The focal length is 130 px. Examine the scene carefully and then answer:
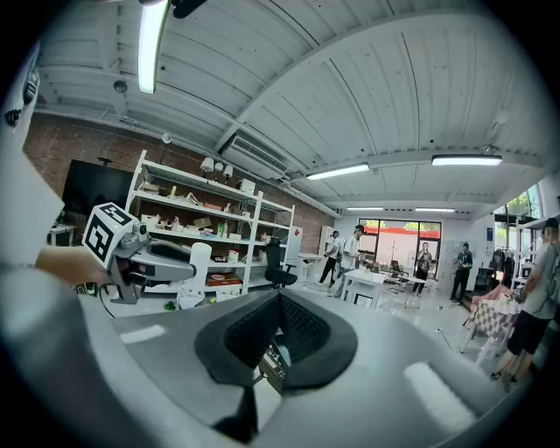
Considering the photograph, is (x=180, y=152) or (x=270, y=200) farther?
(x=270, y=200)

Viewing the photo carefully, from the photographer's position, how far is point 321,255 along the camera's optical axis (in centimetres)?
491.6

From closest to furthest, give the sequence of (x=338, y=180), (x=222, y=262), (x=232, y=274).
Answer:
(x=222, y=262)
(x=232, y=274)
(x=338, y=180)

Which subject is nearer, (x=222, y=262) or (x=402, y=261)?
(x=222, y=262)

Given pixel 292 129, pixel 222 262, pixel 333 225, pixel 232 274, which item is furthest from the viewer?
pixel 333 225

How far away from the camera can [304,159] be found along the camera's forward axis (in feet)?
8.43

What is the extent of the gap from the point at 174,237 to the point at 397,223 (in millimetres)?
6686

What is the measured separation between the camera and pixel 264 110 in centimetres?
147.4

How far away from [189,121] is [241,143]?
3.213ft

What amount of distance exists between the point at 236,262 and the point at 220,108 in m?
2.45

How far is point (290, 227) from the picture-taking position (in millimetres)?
2998

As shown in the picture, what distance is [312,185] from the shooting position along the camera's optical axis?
148.47 inches

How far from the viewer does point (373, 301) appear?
1577 millimetres

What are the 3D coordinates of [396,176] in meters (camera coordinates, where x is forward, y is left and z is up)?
(2.207, -2.471, 1.027)

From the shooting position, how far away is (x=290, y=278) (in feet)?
7.60

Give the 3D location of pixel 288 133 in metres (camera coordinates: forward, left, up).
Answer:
(1.882, -0.112, 1.462)

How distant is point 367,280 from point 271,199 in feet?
8.93

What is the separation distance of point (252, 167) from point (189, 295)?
249.5cm

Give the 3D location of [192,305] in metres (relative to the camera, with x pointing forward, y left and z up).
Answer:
(1.296, 1.088, -1.006)

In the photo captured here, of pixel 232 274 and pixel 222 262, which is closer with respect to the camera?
pixel 222 262

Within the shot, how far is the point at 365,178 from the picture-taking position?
8.902 feet

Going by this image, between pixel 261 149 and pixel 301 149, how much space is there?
0.74 meters

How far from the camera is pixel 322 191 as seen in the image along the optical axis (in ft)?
13.17
